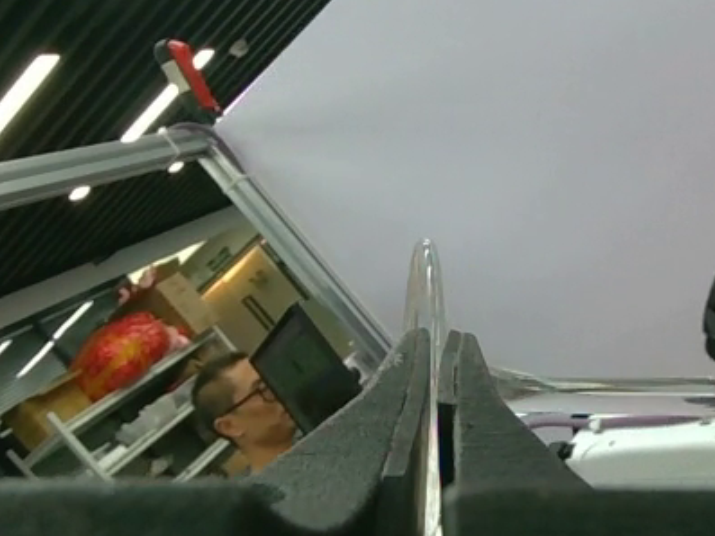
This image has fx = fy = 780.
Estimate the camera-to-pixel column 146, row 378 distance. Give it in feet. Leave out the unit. 14.8
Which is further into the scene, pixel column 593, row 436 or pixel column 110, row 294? pixel column 110, row 294
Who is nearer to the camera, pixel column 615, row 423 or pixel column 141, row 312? pixel column 615, row 423
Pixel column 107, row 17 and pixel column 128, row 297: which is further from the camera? pixel column 128, row 297
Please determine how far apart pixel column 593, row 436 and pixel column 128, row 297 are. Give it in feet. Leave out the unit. 15.0
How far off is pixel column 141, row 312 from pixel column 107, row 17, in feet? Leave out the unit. 7.3
